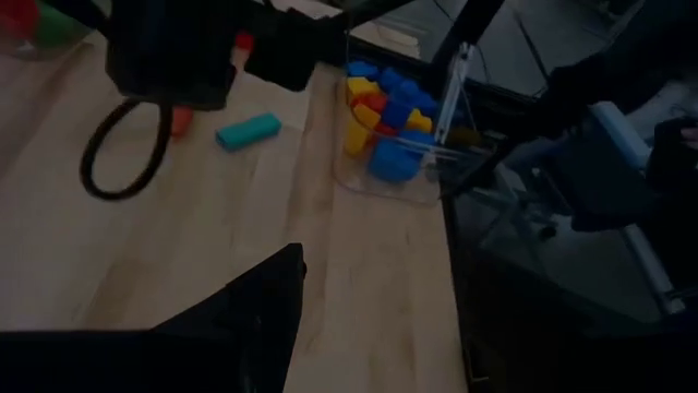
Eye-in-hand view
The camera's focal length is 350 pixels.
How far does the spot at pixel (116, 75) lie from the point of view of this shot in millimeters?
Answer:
173 mm.
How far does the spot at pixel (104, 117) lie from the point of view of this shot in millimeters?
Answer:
371 mm.
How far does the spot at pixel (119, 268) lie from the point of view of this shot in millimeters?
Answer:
295 mm.
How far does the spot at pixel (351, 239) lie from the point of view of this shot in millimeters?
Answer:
393 mm.
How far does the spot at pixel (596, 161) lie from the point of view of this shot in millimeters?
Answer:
1130 mm.
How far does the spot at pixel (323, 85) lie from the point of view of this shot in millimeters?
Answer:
529 mm.
